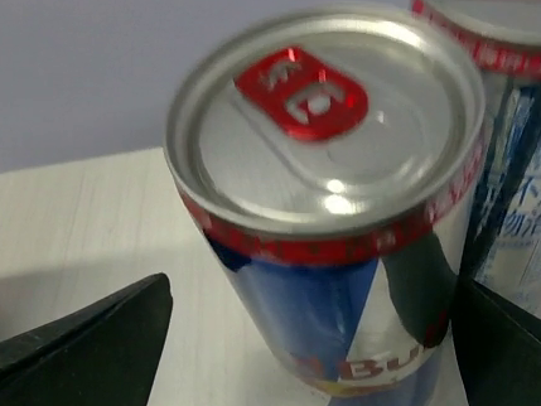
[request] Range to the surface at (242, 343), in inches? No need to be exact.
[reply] about 8 in
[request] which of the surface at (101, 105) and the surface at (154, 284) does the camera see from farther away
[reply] the surface at (101, 105)
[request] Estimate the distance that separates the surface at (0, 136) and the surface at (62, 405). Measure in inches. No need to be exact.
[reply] about 14 in
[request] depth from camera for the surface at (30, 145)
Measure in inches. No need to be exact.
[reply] about 16 in
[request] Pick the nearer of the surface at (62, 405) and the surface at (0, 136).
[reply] the surface at (62, 405)
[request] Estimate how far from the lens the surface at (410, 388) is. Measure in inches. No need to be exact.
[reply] about 5 in
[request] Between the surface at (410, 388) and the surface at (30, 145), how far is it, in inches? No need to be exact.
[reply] about 15 in
